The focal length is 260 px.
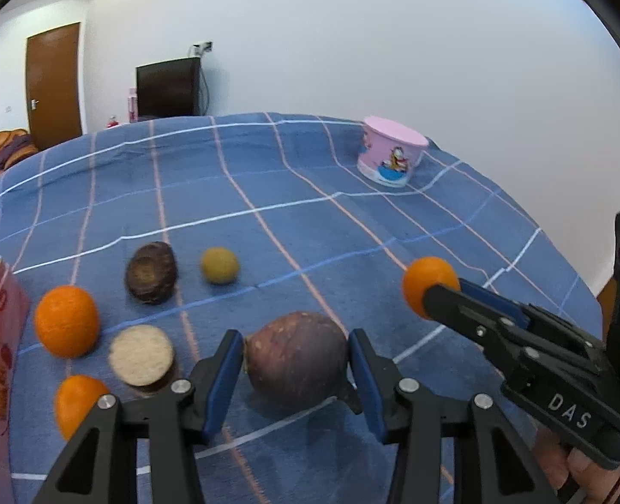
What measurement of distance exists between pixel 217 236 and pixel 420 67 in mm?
987

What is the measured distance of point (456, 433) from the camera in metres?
0.06

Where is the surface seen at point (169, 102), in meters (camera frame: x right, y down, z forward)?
(-0.890, -0.995, 1.321)

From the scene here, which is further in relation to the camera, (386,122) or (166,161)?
(386,122)

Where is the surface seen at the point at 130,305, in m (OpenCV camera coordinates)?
(-0.120, 0.034, 0.144)

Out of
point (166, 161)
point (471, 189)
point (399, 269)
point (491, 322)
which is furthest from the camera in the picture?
point (471, 189)

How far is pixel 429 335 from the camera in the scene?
0.552 ft

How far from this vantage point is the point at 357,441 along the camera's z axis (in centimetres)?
10.8

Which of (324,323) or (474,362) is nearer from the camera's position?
(324,323)

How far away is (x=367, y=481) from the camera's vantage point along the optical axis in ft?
0.30

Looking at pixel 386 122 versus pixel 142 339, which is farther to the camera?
pixel 386 122

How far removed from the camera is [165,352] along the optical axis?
102 millimetres

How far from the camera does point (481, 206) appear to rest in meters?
0.33

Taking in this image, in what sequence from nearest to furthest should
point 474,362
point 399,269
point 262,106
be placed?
point 474,362, point 399,269, point 262,106

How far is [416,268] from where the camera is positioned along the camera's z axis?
0.459 ft

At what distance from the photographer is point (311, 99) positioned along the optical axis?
106.8 centimetres

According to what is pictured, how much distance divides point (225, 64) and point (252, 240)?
150.5 centimetres

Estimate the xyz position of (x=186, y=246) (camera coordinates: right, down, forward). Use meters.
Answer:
(-0.101, -0.006, 0.199)

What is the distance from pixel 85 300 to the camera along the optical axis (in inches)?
4.38

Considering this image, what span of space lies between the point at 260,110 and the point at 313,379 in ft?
4.68

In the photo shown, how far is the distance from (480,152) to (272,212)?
0.92 metres
